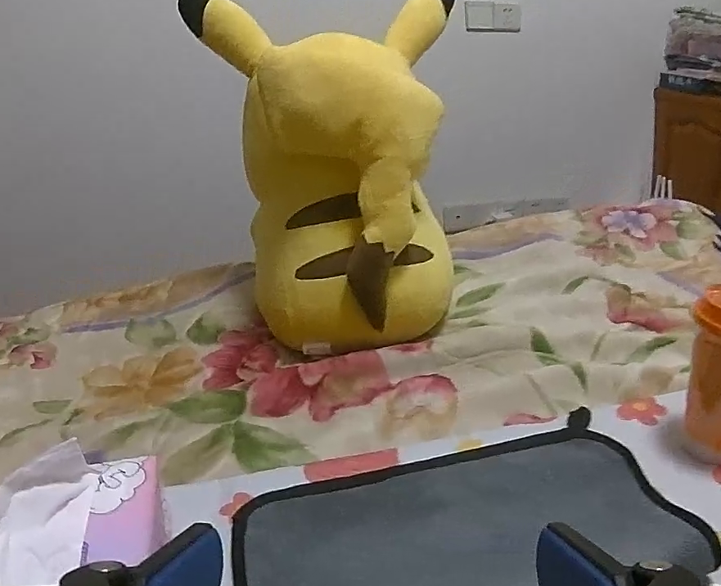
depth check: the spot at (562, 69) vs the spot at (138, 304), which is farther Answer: the spot at (562, 69)
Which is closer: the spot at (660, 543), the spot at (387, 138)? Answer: the spot at (660, 543)
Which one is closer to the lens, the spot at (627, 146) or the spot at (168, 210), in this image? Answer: the spot at (168, 210)
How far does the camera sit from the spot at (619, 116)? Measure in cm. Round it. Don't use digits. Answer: one hundred seventy-nine centimetres
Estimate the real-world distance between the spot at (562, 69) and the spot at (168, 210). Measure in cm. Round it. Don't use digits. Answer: one hundred twenty-one centimetres
